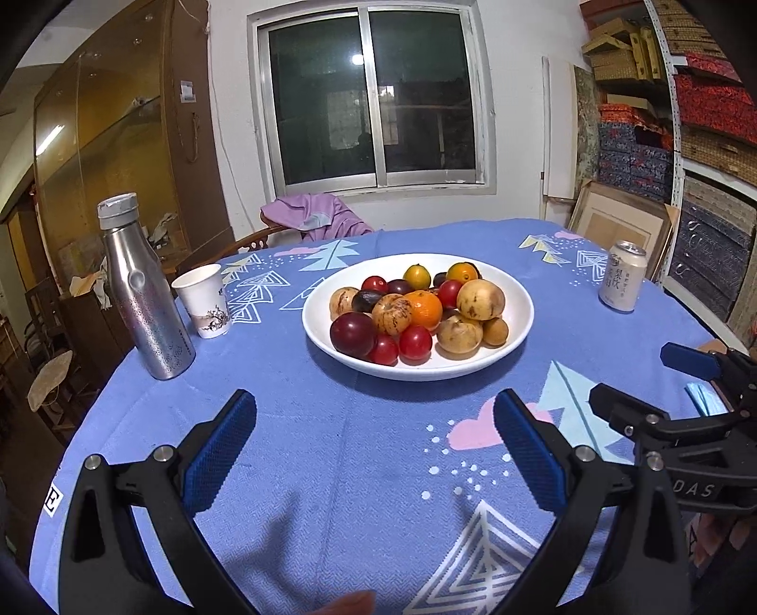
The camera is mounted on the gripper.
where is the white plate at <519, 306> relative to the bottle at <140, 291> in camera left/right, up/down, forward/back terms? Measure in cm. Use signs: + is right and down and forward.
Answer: +41, +2, +7
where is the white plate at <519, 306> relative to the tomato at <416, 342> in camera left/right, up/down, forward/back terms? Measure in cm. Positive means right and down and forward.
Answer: +13, -3, +4
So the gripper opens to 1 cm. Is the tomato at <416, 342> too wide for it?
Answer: Yep.
